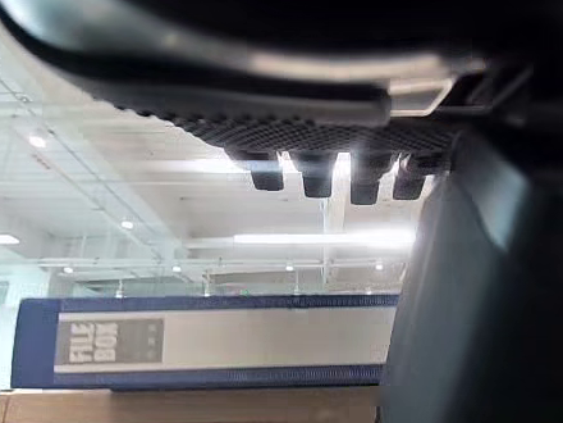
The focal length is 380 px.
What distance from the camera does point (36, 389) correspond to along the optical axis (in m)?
0.198

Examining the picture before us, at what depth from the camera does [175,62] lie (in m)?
0.054

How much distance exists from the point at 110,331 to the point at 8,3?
0.171 metres

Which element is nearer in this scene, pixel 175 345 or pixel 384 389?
pixel 384 389

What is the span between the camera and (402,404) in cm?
6.0

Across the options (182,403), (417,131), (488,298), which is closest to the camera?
(488,298)

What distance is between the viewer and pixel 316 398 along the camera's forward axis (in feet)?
0.639

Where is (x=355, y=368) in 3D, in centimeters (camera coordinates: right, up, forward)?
(3.5, -7.5, 17.4)

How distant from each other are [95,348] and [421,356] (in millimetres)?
181

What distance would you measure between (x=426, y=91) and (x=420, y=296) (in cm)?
3.1

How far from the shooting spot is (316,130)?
0.218ft

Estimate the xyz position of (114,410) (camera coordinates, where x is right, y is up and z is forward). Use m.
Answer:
(-0.086, -0.104, 0.209)

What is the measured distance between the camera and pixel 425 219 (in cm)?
6.6

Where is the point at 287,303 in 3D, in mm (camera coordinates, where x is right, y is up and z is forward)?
(3, -45, 187)

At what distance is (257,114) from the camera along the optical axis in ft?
0.203

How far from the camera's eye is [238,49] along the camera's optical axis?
0.051 metres

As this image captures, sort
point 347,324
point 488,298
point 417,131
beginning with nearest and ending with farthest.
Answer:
point 488,298, point 417,131, point 347,324

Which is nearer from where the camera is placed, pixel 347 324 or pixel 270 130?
pixel 270 130

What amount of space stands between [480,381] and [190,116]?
59mm

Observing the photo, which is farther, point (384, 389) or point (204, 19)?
point (384, 389)

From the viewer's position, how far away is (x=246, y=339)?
0.184 m

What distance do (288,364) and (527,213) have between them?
0.525 feet

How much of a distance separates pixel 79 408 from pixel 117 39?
0.217 m
